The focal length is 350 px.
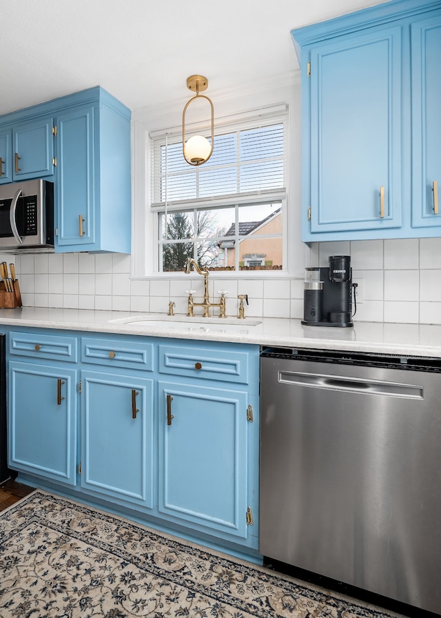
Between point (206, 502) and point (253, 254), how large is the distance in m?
1.47

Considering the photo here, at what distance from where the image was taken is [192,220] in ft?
8.32

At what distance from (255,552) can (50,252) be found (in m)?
2.47

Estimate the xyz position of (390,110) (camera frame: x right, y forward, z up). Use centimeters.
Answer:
(77, 161, 90)

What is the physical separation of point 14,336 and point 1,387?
0.33 metres

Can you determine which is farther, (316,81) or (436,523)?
(316,81)

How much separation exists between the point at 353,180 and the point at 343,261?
381 mm

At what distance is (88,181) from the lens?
7.71 feet

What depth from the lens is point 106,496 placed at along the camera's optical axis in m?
1.84

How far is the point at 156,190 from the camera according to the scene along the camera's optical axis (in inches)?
103

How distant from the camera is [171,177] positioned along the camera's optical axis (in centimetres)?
256

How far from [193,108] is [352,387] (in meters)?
2.10

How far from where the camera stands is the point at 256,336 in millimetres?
1461

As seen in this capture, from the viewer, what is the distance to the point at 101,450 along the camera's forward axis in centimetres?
184

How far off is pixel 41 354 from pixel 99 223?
36.0 inches

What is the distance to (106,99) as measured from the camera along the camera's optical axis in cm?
235

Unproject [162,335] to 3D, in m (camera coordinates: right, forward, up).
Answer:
(-0.27, 1.64, -0.12)

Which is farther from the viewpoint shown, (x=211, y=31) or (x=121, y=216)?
(x=121, y=216)

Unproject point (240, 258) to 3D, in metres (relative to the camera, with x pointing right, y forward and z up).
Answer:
(0.14, 2.37, 0.33)

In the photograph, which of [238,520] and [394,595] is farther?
[238,520]

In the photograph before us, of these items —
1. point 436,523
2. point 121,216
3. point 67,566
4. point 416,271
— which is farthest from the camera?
point 121,216

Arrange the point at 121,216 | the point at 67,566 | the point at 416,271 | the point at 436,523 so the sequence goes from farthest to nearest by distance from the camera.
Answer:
1. the point at 121,216
2. the point at 416,271
3. the point at 67,566
4. the point at 436,523

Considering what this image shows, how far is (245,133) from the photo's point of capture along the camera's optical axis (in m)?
2.34
